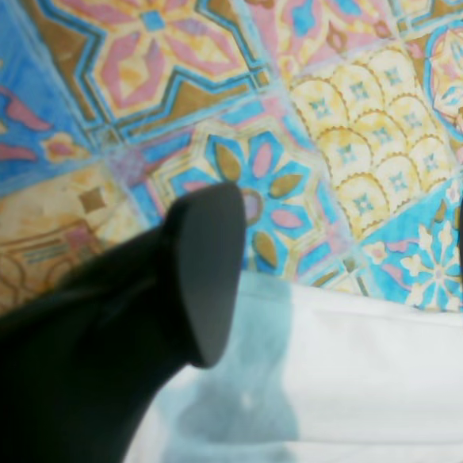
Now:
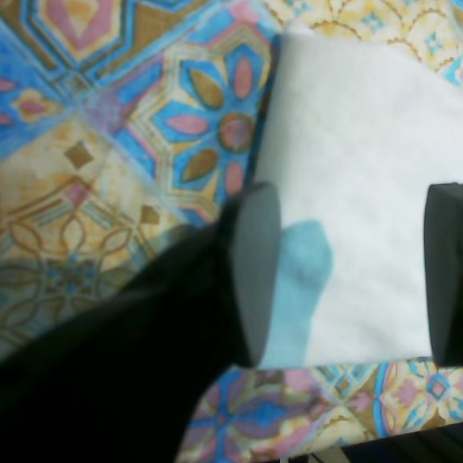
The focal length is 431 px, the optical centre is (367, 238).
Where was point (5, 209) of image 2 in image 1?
[0, 240]
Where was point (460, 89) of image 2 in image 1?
[449, 207]
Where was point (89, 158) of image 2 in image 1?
[101, 204]
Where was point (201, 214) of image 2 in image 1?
hidden
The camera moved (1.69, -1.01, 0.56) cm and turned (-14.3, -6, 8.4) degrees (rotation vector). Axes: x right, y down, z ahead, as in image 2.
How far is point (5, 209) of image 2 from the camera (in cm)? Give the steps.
Match in image 1: (0, 240)
Lens distortion: small
With the camera's turn undone = (0, 240) rotated by (14.3, 6, -8.4) degrees = (63, 183)
Shift in x = 63 - 5 = 58 px
Pixels from centre = 63 - 367 = -304 px
Depth = (focal length * move right - pixels from centre * move ahead) / shift = (431 * 1.69 - (-304) * 0.56) / 58 = (728.39 - (-170.24)) / 58 = 898.63 / 58 = 15.5 cm
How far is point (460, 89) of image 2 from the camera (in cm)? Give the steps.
Match in image 1: (449, 207)
Lens distortion: small
With the camera's turn undone = (449, 207) rotated by (14.3, 6, -8.4) degrees = (489, 76)
Shift in x = 489 - 460 = 29 px
Pixels from centre = 489 - 367 = 122 px
Depth = (focal length * move right - pixels from centre * move ahead) / shift = (431 * 1.69 - 122 * 0.56) / 29 = (728.39 - 68.32) / 29 = 660.07 / 29 = 22.8 cm
